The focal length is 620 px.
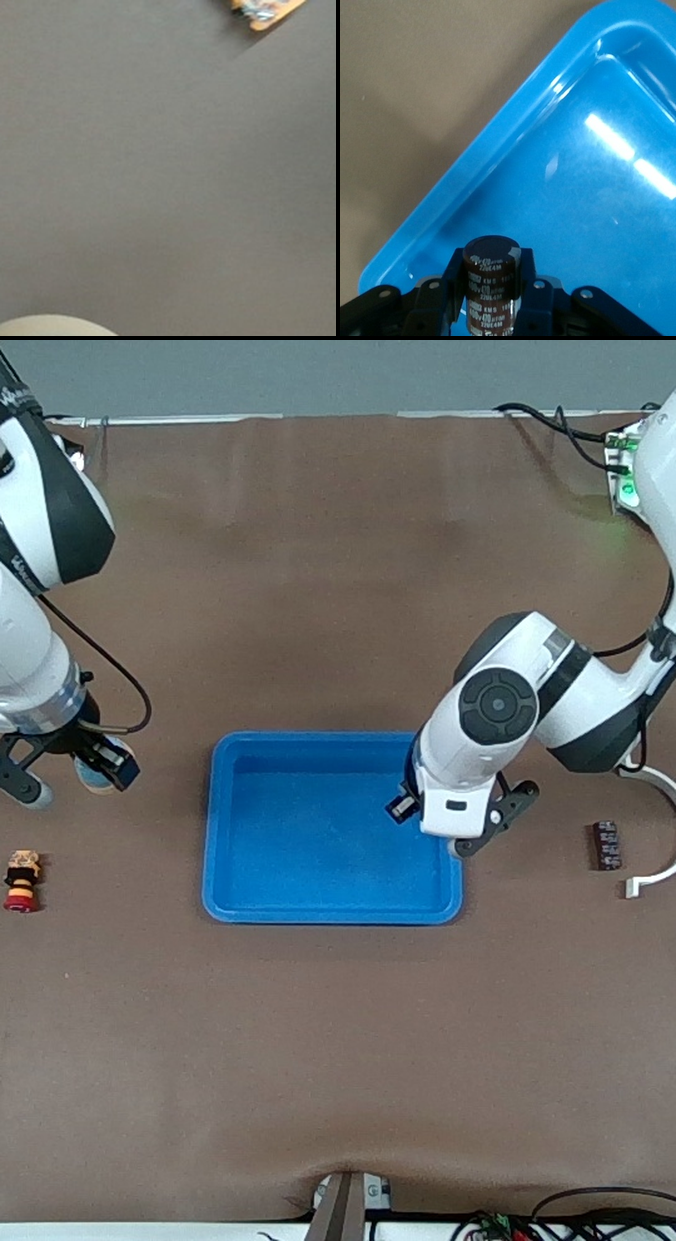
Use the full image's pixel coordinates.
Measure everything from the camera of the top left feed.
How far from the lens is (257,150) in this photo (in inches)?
13.18

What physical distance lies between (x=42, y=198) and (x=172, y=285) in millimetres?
85

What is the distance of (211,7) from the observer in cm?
32.7

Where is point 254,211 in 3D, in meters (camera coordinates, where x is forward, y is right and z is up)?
(0.337, 0.045, -0.023)

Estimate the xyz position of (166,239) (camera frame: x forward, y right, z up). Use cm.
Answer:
(33.4, -0.1, -3.9)

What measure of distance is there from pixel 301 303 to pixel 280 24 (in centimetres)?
14.9

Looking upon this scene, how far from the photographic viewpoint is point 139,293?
0.34 metres

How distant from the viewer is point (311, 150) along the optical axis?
0.34 meters

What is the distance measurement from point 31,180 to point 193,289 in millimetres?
106

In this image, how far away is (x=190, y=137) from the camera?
13.04 inches

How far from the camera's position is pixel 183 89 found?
0.33m

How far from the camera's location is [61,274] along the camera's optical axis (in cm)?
33.1

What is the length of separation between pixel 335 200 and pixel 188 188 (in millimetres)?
78

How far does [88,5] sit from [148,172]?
0.305 feet

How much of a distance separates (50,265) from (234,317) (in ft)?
0.34

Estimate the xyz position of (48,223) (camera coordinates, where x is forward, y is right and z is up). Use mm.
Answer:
(328, -65, -30)

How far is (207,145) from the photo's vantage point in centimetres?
33.2

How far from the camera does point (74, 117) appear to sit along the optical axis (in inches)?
12.80
